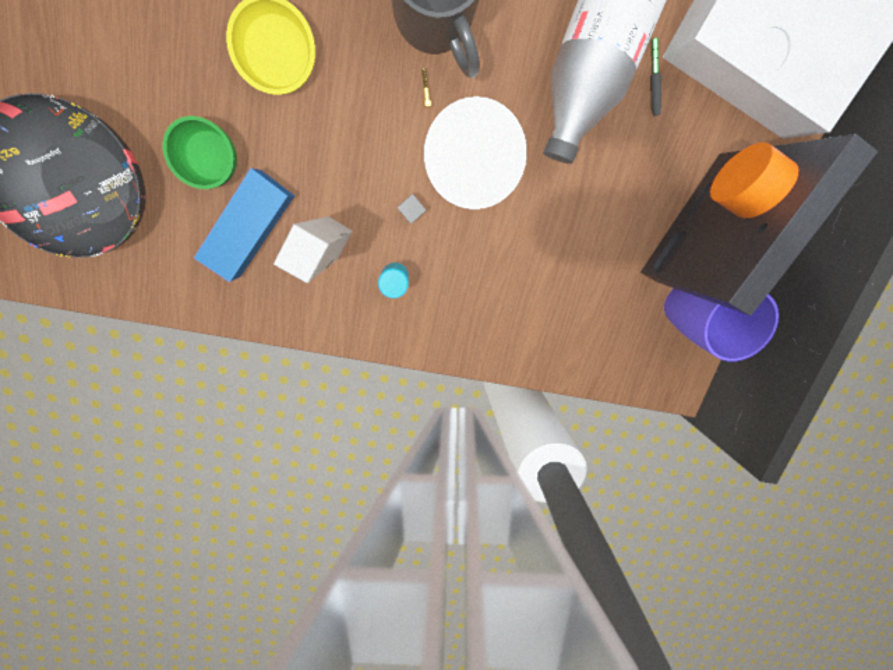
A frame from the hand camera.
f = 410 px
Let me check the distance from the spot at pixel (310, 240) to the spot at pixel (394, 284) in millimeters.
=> 112
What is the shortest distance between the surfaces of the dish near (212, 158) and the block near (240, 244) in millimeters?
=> 12
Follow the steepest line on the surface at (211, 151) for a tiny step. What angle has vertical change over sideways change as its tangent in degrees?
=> 0
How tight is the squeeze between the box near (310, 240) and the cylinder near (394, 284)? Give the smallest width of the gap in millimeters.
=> 47
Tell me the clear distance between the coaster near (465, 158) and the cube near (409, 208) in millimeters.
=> 21
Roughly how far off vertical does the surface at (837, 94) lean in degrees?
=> 90
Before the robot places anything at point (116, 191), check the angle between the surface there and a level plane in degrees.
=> 0
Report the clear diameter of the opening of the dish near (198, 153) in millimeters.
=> 55
